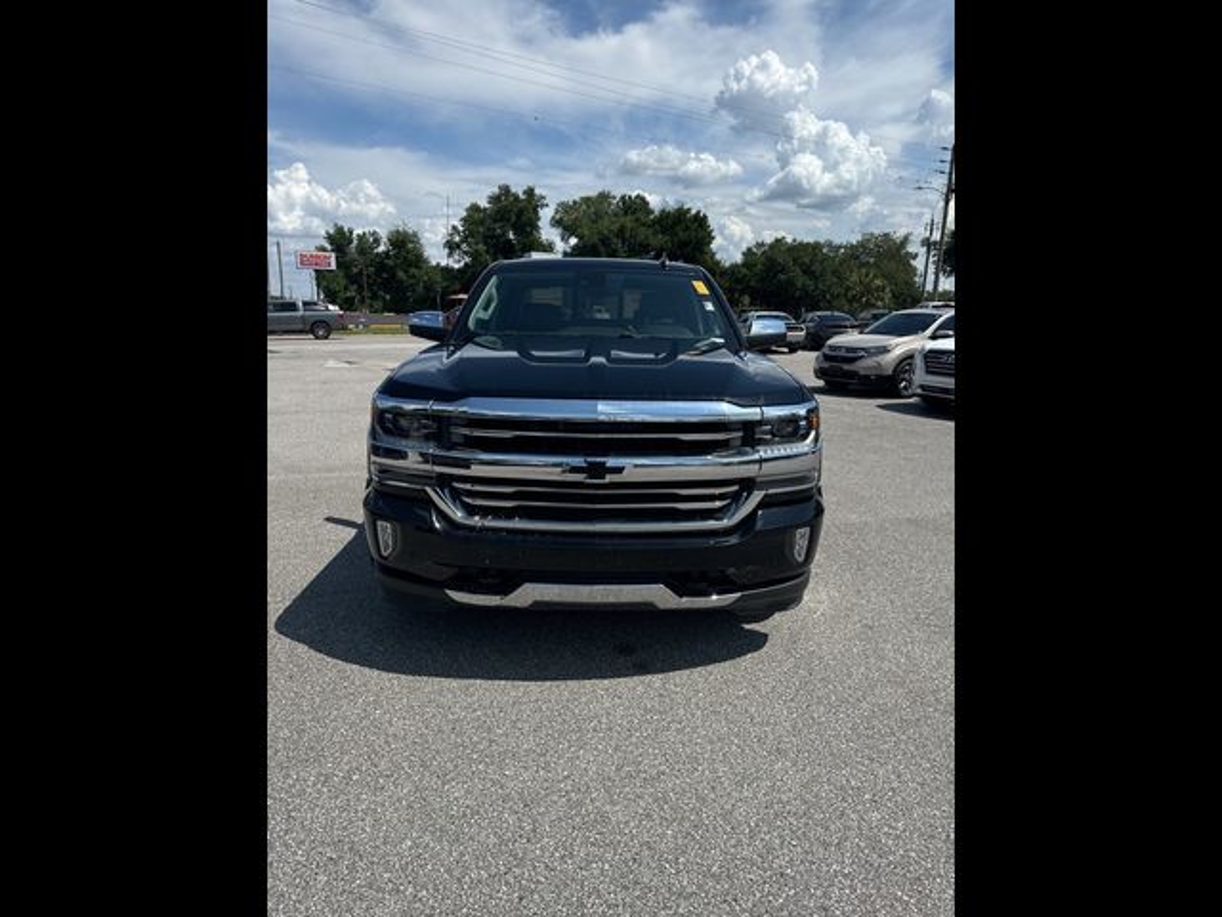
Q1. What is the true length of the truck hood @ 592,373, not its size in pixels? (Unit: feet)
A1. 6.3 ft

Q2. Tell me how long the truck grille bar @ 596,505 is, end to end. (Unit: feet)
A2. 4.6 ft

Q3. I'd like the distance from the camera to the front bumper @ 594,560. (Unit: feet)
A3. 12.0 ft

Q4. I'd like the real length of the front bumper @ 594,560, please. (Unit: feet)
A4. 6.2 ft

Q5. Does the black pickup truck fit in 10 ft of space side to side?
A5. yes

Q6. Camera-to-truck hood @ 592,373 range? (Unit: feet)
A6. 13.0 ft

